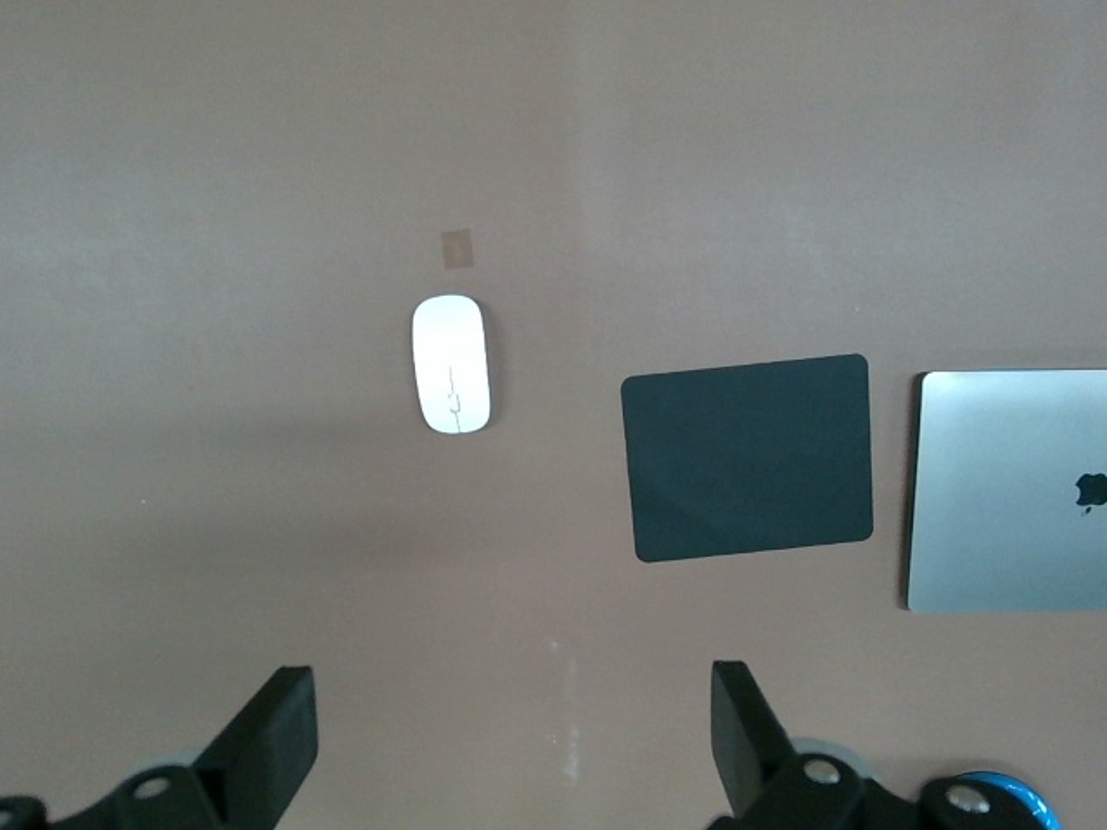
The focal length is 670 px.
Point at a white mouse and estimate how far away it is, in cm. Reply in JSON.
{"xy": [447, 324], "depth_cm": 54.8}
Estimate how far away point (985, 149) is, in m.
0.534
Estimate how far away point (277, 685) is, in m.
0.139
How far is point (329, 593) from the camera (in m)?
0.587
